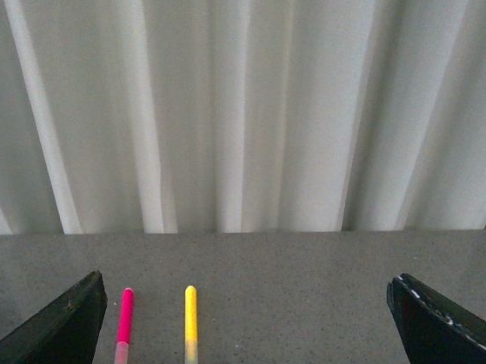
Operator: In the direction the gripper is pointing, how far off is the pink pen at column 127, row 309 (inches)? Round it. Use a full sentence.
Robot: Measured along the approach axis, the fingertips are short of the pink pen at column 127, row 309 by 10 in.
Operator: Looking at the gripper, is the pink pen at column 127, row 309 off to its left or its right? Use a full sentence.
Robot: For alignment with the pink pen at column 127, row 309, the direction of travel is left.
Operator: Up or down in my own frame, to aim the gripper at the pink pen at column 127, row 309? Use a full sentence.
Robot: In the tool frame, the vertical direction toward the pink pen at column 127, row 309 is down.
